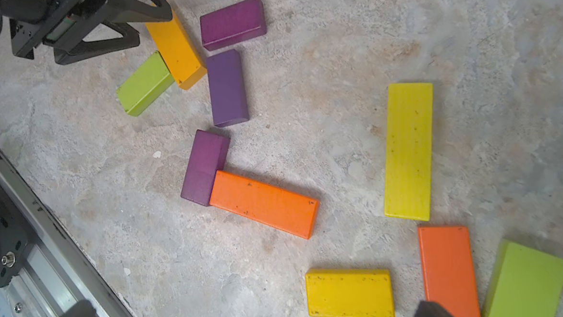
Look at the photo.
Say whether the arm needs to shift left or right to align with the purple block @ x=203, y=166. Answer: My answer: left.
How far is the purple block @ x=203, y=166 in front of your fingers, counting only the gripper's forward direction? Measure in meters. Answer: It's 0.183 meters.
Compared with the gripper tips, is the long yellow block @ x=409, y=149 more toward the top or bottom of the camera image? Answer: The long yellow block @ x=409, y=149 is nearer the top of the camera image than the gripper tips.
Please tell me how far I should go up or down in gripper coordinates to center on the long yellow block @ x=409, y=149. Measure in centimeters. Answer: It's 2.7 centimeters down in the gripper's frame.
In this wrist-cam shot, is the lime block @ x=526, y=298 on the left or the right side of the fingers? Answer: That's right.
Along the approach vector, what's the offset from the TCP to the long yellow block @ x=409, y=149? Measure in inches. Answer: That'd be 5.5 inches.
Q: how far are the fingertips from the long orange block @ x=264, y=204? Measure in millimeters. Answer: Around 170 millimeters, I'd say.
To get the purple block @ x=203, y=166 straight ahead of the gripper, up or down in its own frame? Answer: It's down.
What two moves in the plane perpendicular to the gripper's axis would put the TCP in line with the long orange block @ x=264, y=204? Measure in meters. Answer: Go 0.006 meters right and 0.081 meters down.
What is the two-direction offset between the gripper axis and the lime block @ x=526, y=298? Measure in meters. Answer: It's 0.166 meters right and 0.086 meters down.
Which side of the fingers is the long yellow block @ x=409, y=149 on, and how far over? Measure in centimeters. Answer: From here, 10.9 centimeters right.
